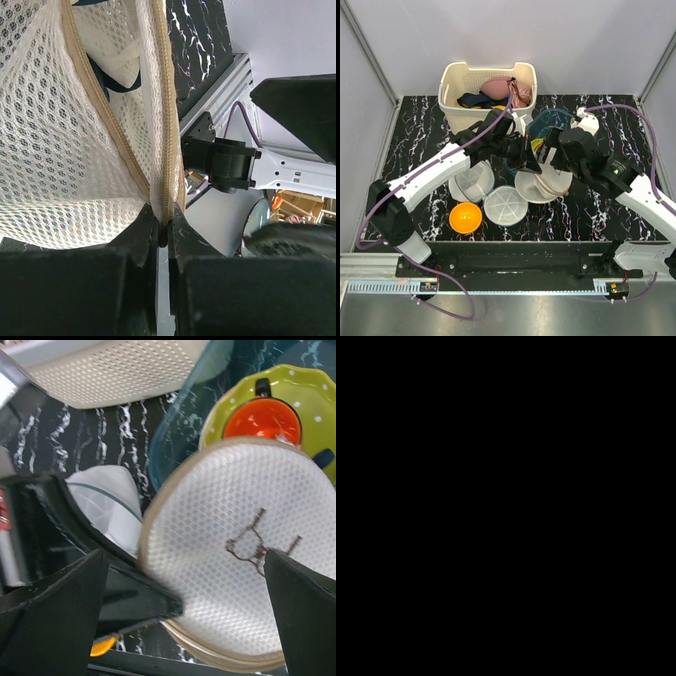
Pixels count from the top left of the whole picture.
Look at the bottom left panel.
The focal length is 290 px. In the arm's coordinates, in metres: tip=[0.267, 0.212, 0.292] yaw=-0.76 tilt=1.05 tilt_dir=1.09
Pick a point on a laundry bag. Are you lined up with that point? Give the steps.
Laundry bag: pixel (243, 553)
Spot straight below the gripper: (215, 556)
Offset right in the picture ≈ 0.015 m
Offset up in the picture ≈ 0.002 m
Picture right, in the arm's axes = (cos(yaw), sin(yaw)) = (cos(-0.76), sin(-0.76)) = (0.725, -0.689)
Picture up, in the arm's axes = (-sin(yaw), cos(yaw)) = (0.689, 0.725)
Move = offset right × picture right + offset up × picture up = 0.015 × (0.725, -0.689) + 0.002 × (0.689, 0.725) = (0.012, -0.009) m
Target = tip + move = (0.267, 0.212) + (0.012, -0.009) = (0.279, 0.203) m
Length of the move = √(0.012² + (-0.009)²) = 0.015 m
Lined up (within 0.02 m)? 0.015 < 0.02, so yes
